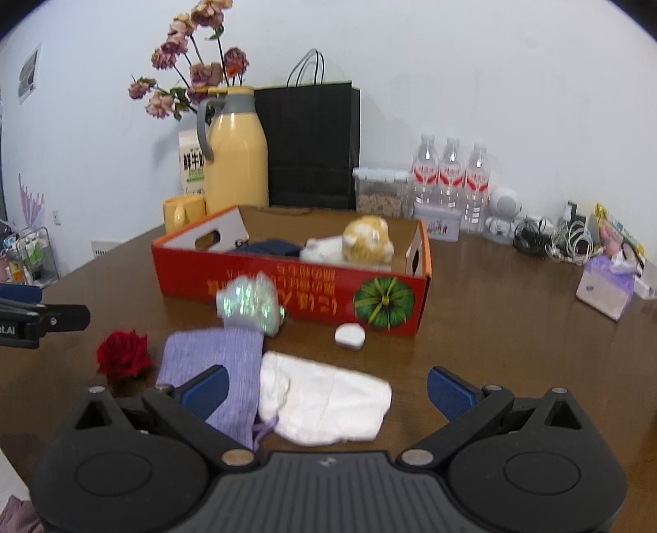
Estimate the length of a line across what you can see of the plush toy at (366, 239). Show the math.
Actual span ≈ 5.3 cm
Edge pixels: (342, 239), (389, 239)
Apparent span = 389 - 342 = 47 px
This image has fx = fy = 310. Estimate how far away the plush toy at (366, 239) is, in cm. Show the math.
Distance from the camera = focal length · actual span / apparent span = 310 · 5.3 / 47 = 35.0 cm
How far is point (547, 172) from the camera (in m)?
0.575
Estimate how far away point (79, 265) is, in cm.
121.6
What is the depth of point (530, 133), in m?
0.545
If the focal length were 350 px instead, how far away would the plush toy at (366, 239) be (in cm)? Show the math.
Distance from the camera = focal length · actual span / apparent span = 350 · 5.3 / 47 = 39.5 cm
